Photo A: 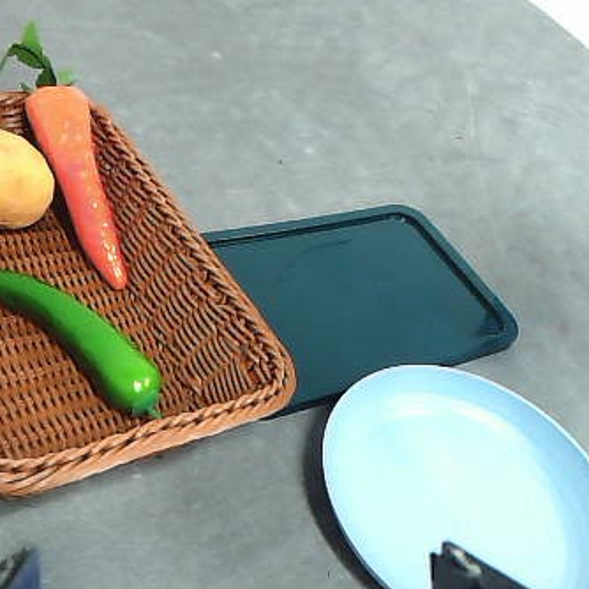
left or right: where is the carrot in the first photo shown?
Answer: Left.
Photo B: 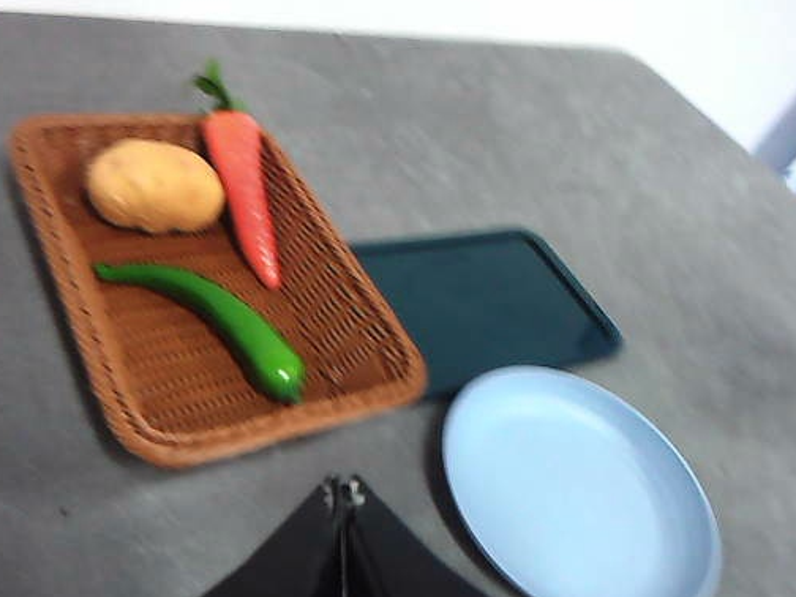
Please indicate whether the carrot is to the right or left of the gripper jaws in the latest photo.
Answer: Left.
